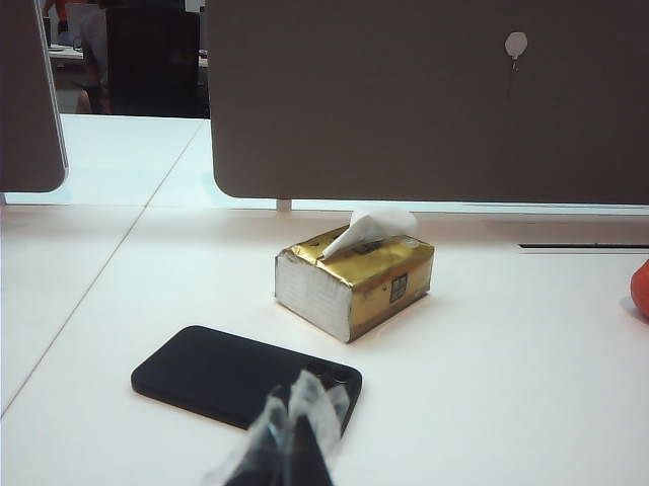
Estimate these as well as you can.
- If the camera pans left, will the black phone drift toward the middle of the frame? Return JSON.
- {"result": "yes"}
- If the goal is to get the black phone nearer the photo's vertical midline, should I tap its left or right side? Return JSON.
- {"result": "left"}
